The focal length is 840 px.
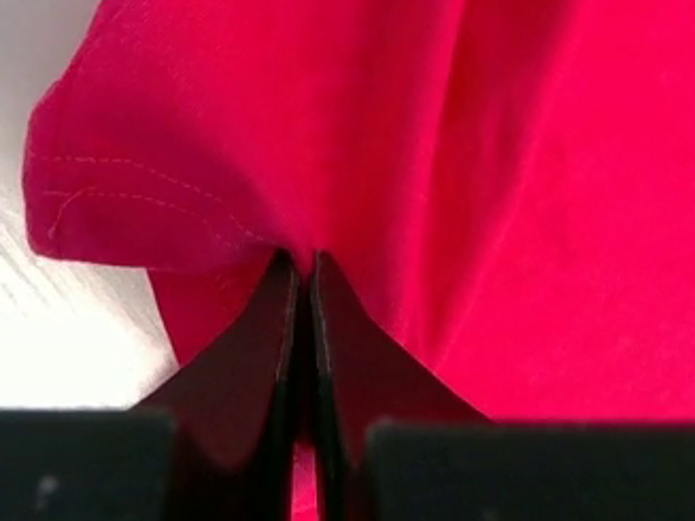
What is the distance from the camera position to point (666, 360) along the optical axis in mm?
249

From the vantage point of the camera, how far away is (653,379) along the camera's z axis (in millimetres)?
250

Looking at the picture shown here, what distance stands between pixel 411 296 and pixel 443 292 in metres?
0.01

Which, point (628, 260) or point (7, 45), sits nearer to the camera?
point (7, 45)

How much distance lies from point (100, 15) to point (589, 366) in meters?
0.16

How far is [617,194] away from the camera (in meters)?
0.23

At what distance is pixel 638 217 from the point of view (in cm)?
23.0

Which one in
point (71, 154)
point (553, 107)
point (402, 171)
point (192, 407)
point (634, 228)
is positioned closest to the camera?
point (192, 407)

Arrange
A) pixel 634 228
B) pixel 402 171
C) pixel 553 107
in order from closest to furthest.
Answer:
pixel 402 171
pixel 553 107
pixel 634 228

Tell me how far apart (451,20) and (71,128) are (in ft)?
0.27

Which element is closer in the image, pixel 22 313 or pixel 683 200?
pixel 22 313

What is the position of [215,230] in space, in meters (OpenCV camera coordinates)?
(-0.026, -0.006, 0.165)

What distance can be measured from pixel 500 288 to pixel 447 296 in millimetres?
21

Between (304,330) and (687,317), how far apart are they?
0.549ft

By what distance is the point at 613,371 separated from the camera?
0.804 ft

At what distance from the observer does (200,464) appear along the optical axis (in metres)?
0.04

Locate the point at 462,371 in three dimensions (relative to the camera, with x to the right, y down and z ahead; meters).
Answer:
(0.031, 0.029, 0.230)

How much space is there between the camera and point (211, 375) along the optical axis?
91mm

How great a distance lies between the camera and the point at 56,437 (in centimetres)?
3.4

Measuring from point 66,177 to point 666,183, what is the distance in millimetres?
157

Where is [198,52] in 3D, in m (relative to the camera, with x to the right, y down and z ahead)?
(-0.030, -0.042, 0.163)

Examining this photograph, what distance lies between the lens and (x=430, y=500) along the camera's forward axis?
0.108 ft

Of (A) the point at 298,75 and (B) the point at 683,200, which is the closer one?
(A) the point at 298,75
